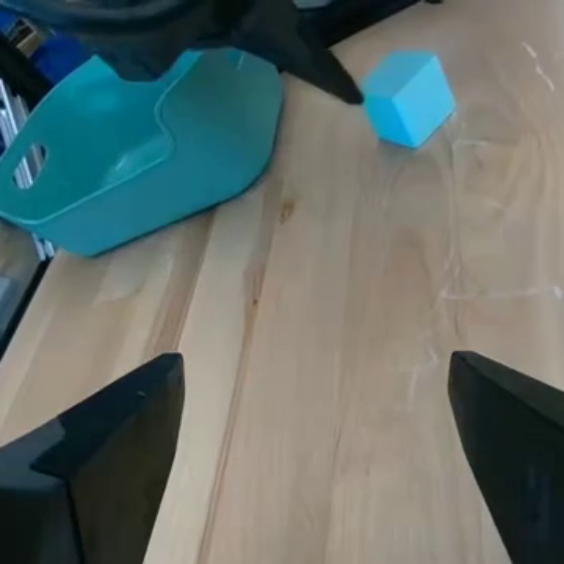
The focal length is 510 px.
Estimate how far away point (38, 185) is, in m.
0.392
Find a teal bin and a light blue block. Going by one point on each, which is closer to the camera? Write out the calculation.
Teal bin: pixel (149, 141), depth ≈ 42.5 cm
Light blue block: pixel (408, 88), depth ≈ 22.2 cm
Comparison: 22.2 < 42.5
Answer: light blue block
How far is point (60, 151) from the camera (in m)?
0.409
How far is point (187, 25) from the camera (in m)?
0.162
